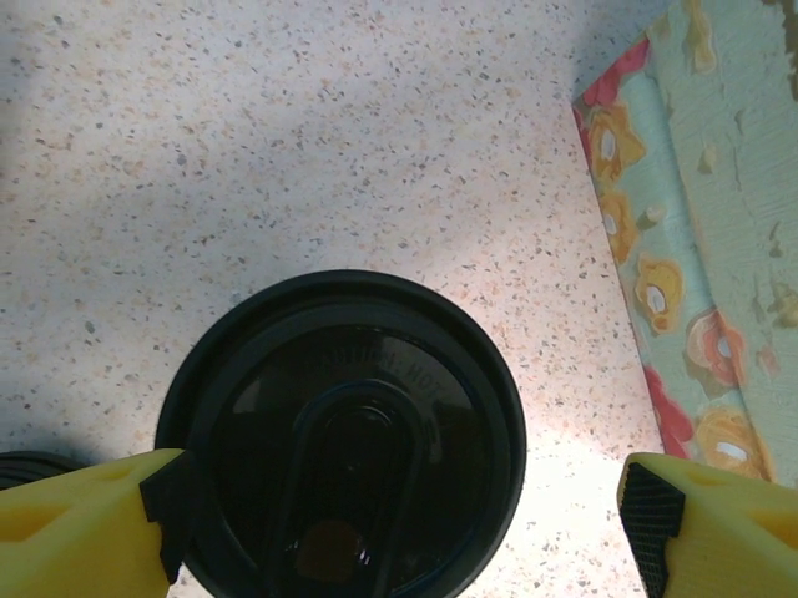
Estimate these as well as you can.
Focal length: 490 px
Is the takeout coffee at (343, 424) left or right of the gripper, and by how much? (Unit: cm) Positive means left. 1.4
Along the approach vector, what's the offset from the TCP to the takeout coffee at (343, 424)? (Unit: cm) 1.6
